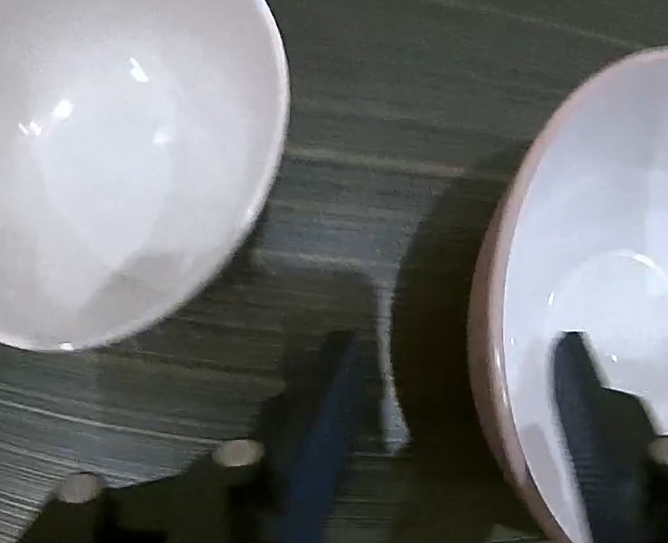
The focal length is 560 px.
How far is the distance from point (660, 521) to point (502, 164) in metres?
0.140

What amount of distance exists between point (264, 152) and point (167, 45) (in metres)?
0.056

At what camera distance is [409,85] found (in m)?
0.184

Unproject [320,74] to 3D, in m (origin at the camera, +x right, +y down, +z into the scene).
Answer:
(-0.006, -0.066, 0.182)

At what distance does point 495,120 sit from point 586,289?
0.068 meters

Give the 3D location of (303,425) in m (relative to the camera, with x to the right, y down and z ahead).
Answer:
(-0.005, 0.024, 0.086)

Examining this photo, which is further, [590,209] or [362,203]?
[362,203]

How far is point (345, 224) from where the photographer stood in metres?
0.174

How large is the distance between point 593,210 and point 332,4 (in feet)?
0.386

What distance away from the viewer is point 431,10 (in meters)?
0.190

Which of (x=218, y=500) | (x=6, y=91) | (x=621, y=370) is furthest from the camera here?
(x=621, y=370)

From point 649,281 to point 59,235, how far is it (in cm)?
18.6

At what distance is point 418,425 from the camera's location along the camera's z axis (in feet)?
0.542

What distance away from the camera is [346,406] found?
99 mm

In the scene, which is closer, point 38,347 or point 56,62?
point 38,347

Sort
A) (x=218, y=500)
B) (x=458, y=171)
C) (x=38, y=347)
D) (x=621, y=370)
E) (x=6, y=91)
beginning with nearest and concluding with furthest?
(x=218, y=500) → (x=38, y=347) → (x=6, y=91) → (x=621, y=370) → (x=458, y=171)

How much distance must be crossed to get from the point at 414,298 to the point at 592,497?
10.0cm

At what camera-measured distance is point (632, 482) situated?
0.068 meters

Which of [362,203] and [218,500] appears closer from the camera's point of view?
[218,500]

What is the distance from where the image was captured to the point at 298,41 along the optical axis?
0.183 m

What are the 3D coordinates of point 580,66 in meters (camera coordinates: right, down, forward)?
(0.095, -0.080, 0.192)

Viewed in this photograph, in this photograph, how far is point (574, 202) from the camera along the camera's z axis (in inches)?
5.99

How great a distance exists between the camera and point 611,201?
0.155 metres
